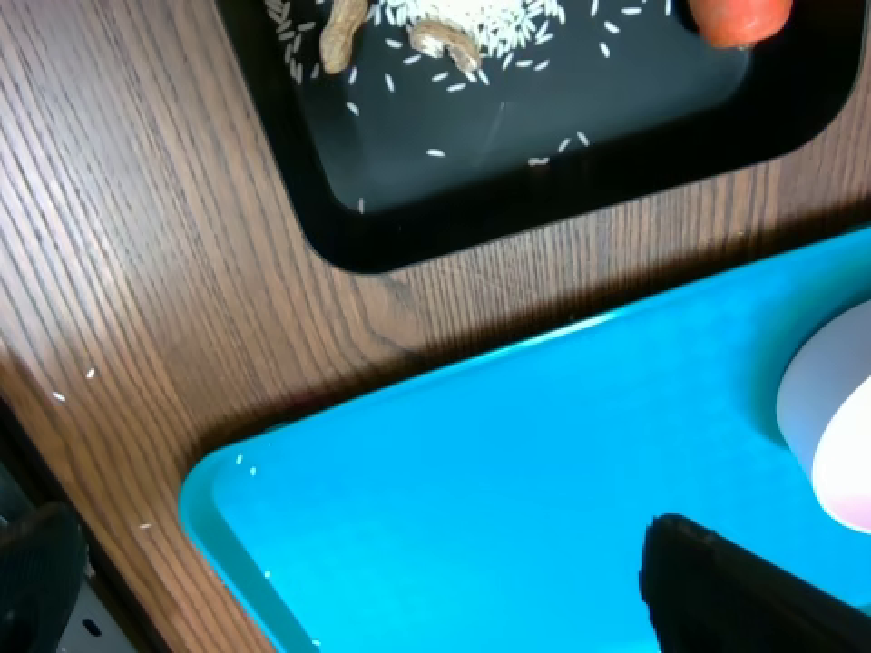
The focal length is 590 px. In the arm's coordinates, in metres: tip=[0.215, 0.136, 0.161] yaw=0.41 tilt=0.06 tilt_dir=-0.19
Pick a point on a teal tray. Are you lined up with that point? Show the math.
Teal tray: pixel (421, 523)
Spot straight below the gripper: (345, 224)
Offset right in the picture ≈ 0.042 m
Offset up in the picture ≈ -0.177 m
Picture right, in the arm's axes = (cos(yaw), sin(yaw)) = (cos(0.41), sin(0.41)) = (0.917, 0.399)
Picture up, in the arm's axes = (-sin(yaw), cos(yaw)) = (-0.399, 0.917)
Move = offset right · picture right + offset up · picture up = 0.042 · (0.917, 0.399) + (-0.177) · (-0.399, 0.917) = (0.109, -0.146) m
Goal = tip + move = (0.215, 0.136) + (0.109, -0.146) = (0.324, -0.010) m
Distance to move = √(0.109² + (-0.146)²) = 0.182 m
Lined up (within 0.02 m)? 0.182 ≥ 0.02, so no
